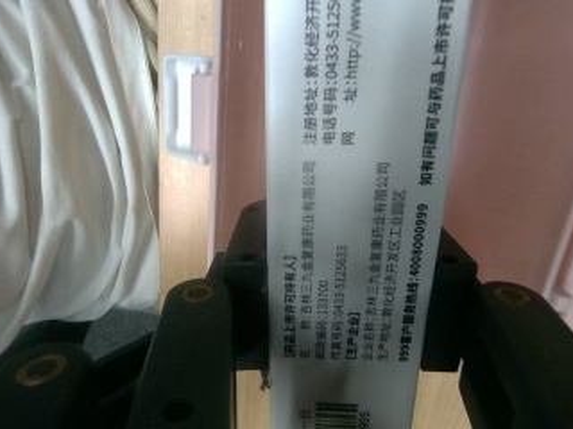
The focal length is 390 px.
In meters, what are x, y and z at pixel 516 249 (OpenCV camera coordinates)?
(0.184, 0.028, 0.306)

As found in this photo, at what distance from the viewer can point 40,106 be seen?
0.250m

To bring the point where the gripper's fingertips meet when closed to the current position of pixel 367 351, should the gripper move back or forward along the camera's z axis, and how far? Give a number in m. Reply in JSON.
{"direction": "back", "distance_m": 0.037}

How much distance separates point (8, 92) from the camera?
24.6 cm

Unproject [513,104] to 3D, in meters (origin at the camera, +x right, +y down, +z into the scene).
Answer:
(0.158, -0.077, 0.268)

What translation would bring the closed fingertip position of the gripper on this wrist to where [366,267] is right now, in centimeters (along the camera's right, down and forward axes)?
(0.3, 0.3, -4.3)

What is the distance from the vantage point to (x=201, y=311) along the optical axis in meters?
0.068

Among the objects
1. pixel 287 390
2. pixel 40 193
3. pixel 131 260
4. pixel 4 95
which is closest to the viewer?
pixel 287 390

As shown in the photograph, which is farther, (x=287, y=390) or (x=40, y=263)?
(x=40, y=263)

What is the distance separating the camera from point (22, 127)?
25.6cm

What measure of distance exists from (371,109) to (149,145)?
0.283 meters

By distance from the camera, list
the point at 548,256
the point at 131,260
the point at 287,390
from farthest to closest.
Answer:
the point at 131,260 → the point at 548,256 → the point at 287,390

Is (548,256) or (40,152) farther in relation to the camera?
(548,256)

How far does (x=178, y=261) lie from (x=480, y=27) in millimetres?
281

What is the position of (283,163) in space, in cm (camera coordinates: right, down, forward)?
(0.0, -0.8, 6.4)

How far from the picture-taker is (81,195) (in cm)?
29.1

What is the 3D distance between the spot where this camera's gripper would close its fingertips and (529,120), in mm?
238

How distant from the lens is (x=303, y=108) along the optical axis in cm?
6.0

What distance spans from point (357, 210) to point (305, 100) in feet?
0.065

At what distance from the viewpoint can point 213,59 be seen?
0.151 metres

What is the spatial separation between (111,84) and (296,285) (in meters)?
0.269

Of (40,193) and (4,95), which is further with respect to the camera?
(40,193)

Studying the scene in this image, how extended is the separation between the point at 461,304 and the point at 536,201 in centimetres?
26.5

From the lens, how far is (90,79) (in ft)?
0.910

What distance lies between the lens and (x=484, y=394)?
0.065 metres

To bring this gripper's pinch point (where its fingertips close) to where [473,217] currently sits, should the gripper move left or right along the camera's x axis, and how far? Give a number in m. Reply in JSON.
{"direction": "right", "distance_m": 0.134}

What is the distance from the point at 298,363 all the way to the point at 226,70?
0.136m
